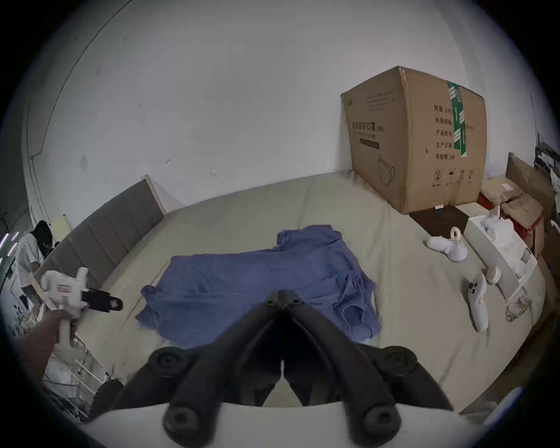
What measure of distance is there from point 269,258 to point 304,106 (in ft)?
2.891

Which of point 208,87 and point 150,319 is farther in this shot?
point 208,87

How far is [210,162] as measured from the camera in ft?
3.313

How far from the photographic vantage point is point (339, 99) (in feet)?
2.502

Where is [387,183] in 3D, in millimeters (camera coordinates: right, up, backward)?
(432, 162, -561)

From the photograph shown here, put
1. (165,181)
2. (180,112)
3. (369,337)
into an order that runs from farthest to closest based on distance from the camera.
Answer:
1. (165,181)
2. (180,112)
3. (369,337)

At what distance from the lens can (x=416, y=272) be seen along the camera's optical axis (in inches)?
11.46

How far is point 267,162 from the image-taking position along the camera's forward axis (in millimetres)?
1006

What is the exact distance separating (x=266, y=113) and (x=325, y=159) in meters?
0.463

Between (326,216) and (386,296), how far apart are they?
0.358 metres

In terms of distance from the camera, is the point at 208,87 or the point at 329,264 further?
the point at 208,87

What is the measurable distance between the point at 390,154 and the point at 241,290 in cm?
65.7

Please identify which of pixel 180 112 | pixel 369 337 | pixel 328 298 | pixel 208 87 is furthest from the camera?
pixel 180 112

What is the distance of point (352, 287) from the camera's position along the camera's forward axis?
304 mm

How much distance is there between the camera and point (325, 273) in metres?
0.361

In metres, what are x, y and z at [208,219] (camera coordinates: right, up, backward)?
(-0.371, 0.024, -0.815)

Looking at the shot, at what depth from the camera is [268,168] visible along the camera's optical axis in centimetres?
102.8

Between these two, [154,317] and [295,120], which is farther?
[295,120]

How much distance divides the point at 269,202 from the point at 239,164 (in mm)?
409

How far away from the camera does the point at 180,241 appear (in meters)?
0.691

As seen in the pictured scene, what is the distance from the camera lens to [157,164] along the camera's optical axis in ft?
3.302

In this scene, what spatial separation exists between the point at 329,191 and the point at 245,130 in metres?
0.629

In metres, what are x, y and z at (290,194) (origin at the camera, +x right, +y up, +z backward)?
(0.051, 0.149, -0.830)
